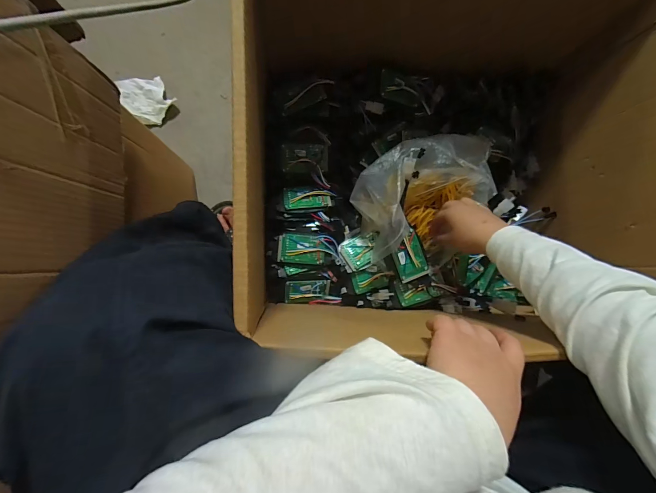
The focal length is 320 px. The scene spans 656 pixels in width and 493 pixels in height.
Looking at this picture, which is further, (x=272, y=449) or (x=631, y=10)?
(x=631, y=10)

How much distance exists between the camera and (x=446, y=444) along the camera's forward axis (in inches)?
7.11

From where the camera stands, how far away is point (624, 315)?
261 mm

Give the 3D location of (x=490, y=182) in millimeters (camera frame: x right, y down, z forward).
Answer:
(262, -104, 515)

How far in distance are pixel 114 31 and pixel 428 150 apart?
63.9 centimetres

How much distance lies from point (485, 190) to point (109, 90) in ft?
1.757

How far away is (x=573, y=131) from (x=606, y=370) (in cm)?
40.4

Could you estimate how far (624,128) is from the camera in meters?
0.431

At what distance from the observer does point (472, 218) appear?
424mm

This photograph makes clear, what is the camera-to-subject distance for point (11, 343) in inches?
7.36

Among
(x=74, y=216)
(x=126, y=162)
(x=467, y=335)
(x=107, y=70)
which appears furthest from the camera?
(x=107, y=70)

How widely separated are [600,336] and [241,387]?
0.977ft

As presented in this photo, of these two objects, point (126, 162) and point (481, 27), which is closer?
point (126, 162)

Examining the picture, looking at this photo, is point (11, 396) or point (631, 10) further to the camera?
point (631, 10)

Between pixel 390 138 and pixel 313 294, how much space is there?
0.984 ft

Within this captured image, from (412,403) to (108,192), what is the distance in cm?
36.2

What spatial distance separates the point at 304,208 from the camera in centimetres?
54.4

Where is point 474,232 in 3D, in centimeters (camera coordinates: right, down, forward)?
(19.3, -1.9, 41.9)

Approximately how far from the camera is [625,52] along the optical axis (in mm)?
428

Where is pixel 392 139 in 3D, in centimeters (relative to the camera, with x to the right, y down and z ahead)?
(10.6, -17.7, 52.4)

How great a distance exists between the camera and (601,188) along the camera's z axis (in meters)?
0.469

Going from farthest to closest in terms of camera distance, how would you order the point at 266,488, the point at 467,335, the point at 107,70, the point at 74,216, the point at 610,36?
the point at 107,70 > the point at 610,36 > the point at 74,216 > the point at 467,335 > the point at 266,488

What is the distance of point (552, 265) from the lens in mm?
326
